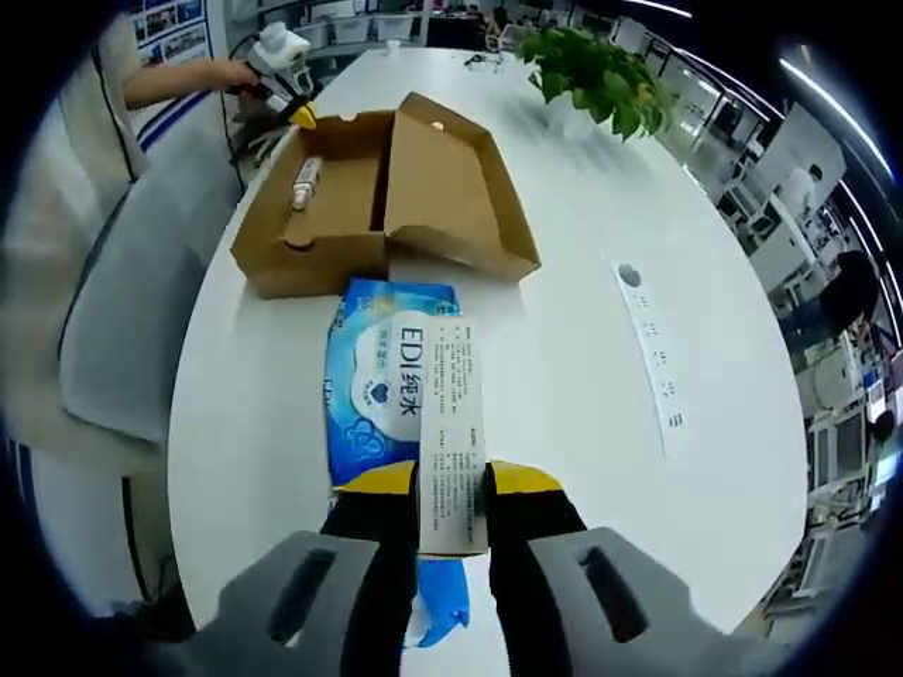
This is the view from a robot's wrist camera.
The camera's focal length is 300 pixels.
<question>I need the width of the white carton. I need it in centimeters. Leave out the unit.</question>
<answer>2.7</answer>
<question>So which is further, the white carton or the blue wipes pack located at (374, 381)?</question>
<answer>blue wipes pack</answer>
